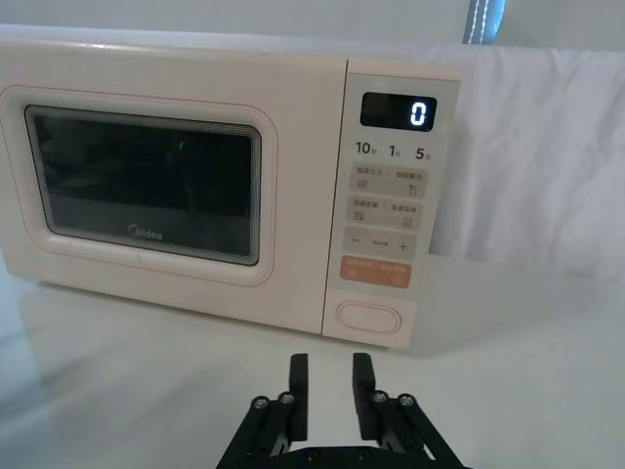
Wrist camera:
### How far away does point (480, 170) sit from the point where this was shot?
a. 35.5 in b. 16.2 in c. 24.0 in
c. 24.0 in

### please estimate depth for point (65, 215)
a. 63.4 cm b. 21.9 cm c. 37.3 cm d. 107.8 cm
c. 37.3 cm

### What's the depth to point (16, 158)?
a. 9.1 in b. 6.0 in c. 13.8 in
c. 13.8 in

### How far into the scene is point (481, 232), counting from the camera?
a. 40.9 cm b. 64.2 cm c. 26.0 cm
b. 64.2 cm

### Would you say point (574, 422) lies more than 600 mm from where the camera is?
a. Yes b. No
b. No

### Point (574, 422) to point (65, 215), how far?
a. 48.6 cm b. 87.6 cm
a. 48.6 cm

